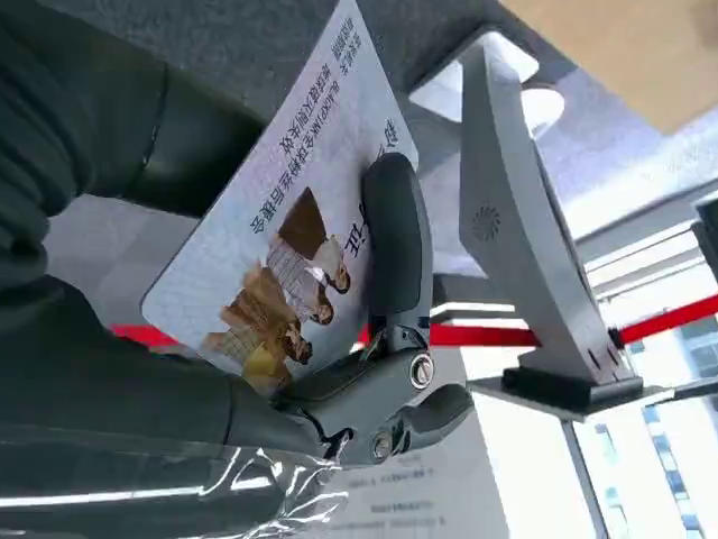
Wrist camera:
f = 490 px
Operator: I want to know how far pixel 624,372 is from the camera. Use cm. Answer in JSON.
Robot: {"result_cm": 115.1}
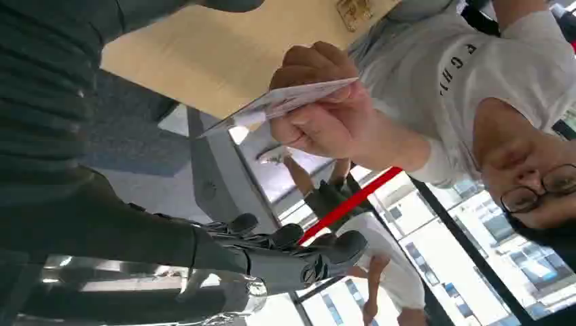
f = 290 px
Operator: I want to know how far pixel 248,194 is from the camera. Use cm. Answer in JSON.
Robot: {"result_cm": 144.4}
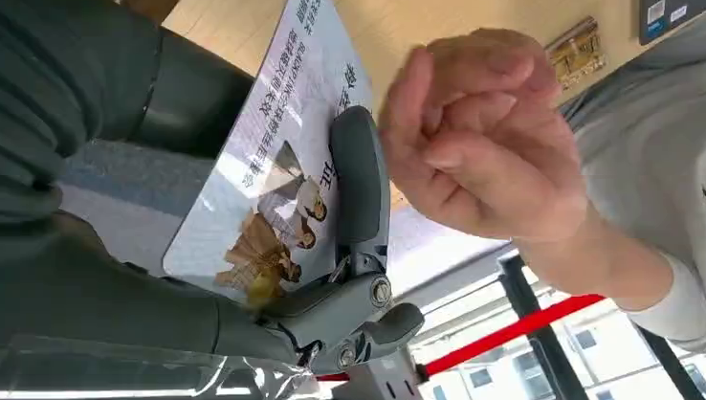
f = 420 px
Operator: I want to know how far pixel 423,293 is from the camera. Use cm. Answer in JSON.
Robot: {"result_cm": 363.4}
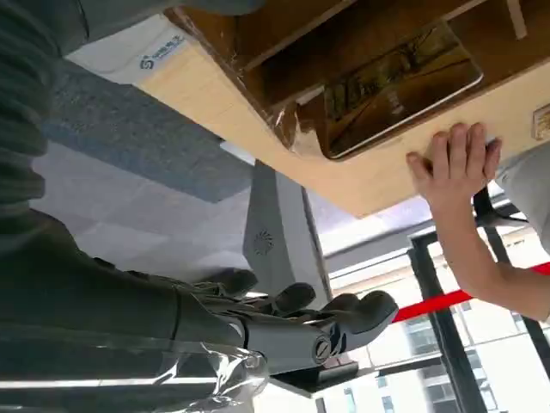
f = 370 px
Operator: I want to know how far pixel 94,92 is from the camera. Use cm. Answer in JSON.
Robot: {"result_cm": 132.4}
